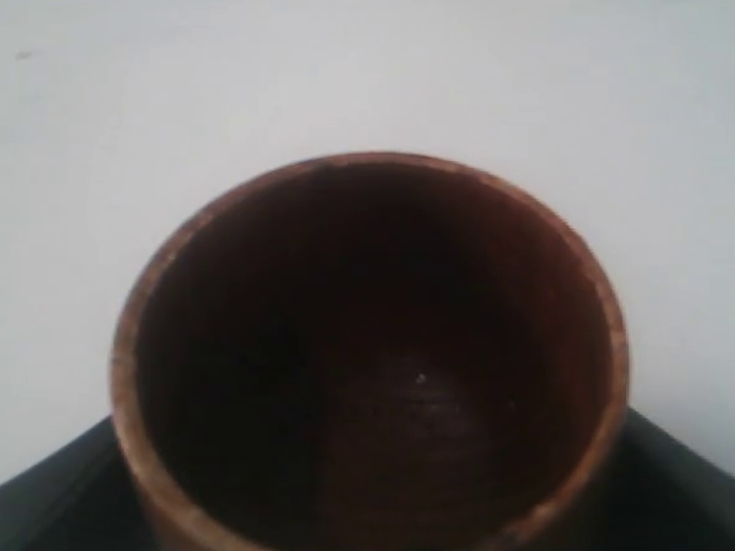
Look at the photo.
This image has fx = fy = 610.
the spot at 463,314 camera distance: 0.13 m
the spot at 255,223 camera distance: 0.11 m
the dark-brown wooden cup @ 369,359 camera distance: 0.14 m
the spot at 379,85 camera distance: 0.31 m
